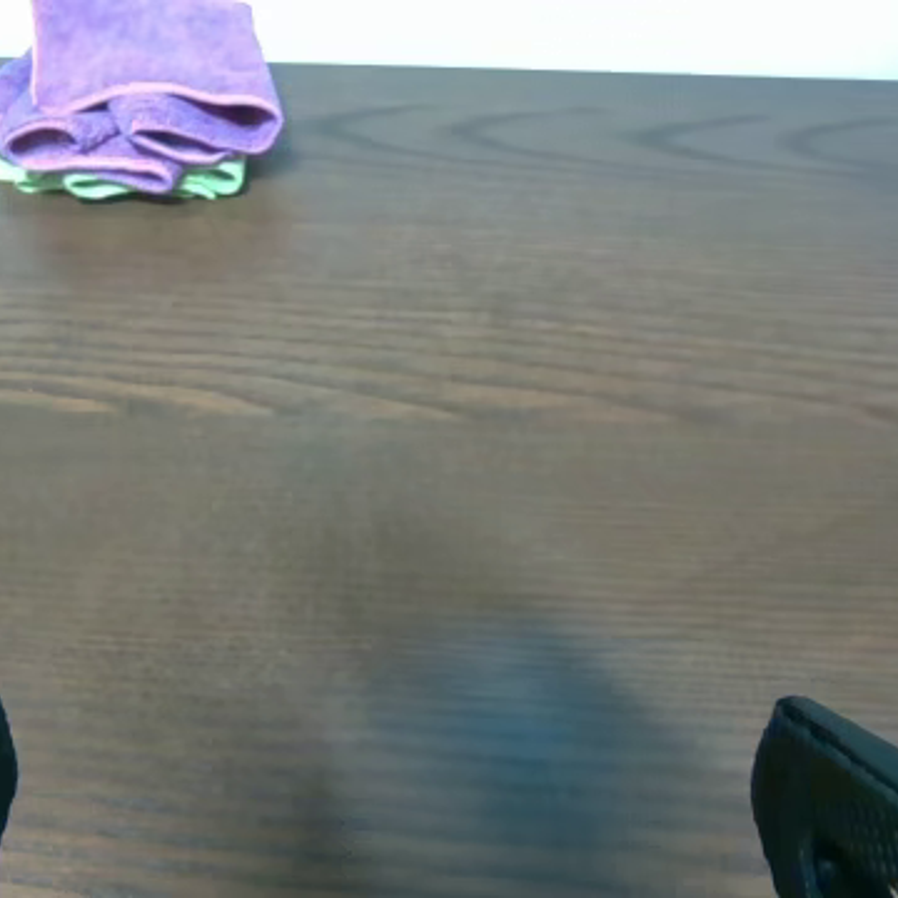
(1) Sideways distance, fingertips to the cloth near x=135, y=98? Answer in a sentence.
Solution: The left/right displacement of the cloth near x=135, y=98 relative to the tool tip is 11.8 cm to the left.
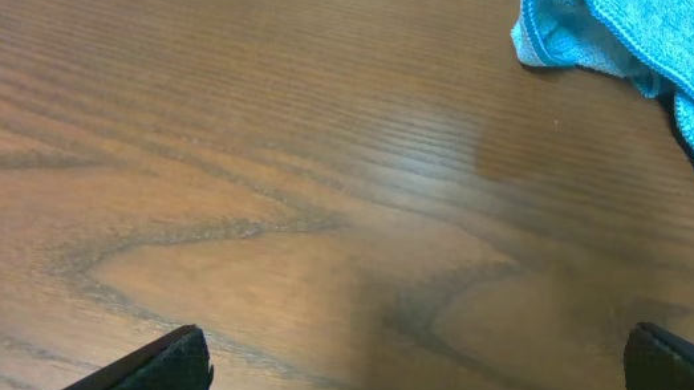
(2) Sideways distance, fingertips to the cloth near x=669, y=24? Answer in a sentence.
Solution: The left/right displacement of the cloth near x=669, y=24 relative to the tool tip is 11.8 cm to the right.
